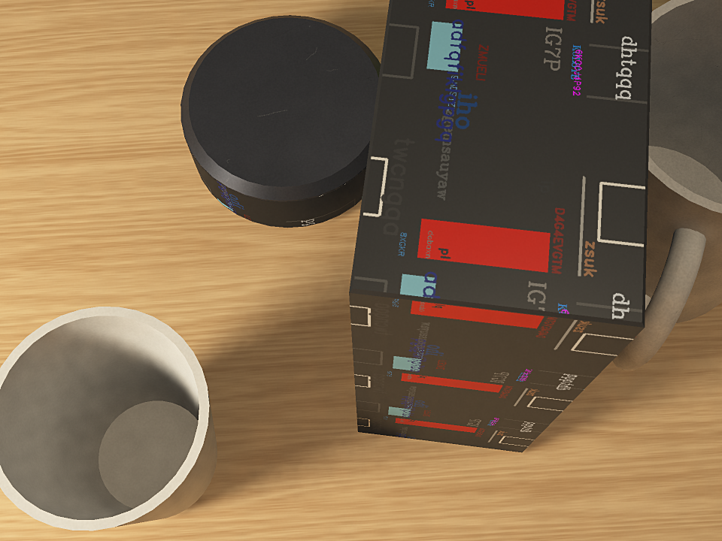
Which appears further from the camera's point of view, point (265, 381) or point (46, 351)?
point (265, 381)

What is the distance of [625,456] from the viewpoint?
1.159ft

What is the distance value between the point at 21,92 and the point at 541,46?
0.895ft

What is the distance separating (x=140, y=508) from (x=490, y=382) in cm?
10.7

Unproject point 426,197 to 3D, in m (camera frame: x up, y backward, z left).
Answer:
(0.016, -0.206, -0.014)

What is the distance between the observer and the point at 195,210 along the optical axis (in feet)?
1.280

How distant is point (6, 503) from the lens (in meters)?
0.349

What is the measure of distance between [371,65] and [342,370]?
0.404 ft

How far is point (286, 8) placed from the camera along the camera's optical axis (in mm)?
424

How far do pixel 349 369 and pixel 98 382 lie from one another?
96 millimetres

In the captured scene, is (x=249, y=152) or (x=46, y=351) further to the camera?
(x=249, y=152)

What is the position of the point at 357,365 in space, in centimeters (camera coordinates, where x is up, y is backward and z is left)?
(-2.7, -25.8, 0.1)

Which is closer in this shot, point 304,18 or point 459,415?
point 459,415

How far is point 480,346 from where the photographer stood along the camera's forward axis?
22.5 cm

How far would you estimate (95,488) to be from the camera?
1.100ft

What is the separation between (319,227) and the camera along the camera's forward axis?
1.270ft

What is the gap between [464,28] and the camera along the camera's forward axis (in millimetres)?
221
